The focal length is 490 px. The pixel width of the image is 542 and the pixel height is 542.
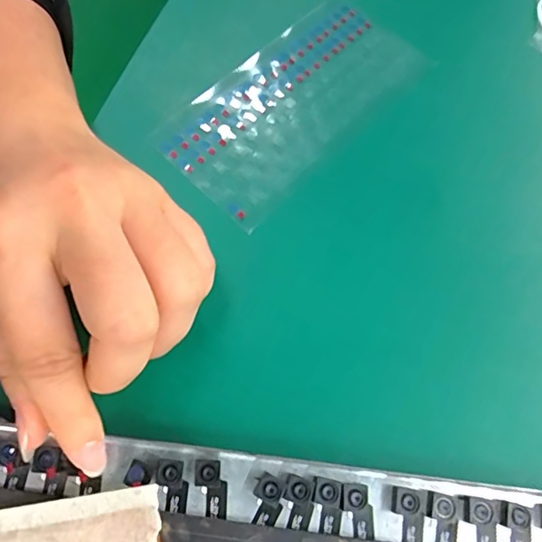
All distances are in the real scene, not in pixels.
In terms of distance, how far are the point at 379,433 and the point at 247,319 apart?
0.063m

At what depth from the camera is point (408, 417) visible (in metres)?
0.186

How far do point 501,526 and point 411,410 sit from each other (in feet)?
0.149

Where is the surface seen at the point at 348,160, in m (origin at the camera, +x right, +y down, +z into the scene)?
(0.033, -0.048, 0.221)

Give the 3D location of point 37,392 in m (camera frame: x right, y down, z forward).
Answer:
(-0.069, 0.036, 0.136)

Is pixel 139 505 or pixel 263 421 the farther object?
pixel 263 421

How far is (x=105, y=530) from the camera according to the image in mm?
145

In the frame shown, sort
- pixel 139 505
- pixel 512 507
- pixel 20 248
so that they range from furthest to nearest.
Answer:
pixel 512 507 > pixel 139 505 > pixel 20 248

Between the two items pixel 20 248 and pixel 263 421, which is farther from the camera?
pixel 263 421

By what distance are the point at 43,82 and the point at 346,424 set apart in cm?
17.2

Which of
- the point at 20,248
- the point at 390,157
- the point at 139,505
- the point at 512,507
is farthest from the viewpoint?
the point at 390,157

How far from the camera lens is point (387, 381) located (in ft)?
0.623

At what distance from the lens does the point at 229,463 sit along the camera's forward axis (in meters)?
0.168

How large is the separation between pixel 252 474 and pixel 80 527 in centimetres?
5.8

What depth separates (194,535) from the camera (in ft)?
0.516

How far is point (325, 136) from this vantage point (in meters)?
0.226

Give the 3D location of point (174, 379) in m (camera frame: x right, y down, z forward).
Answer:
(-0.036, 0.041, 0.179)

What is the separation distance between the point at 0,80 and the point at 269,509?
0.587ft

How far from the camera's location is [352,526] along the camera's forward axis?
16.8cm

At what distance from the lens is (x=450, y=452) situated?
182 mm

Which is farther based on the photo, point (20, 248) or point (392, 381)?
point (392, 381)

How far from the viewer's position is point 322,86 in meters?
0.235

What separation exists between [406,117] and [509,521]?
16.7 cm
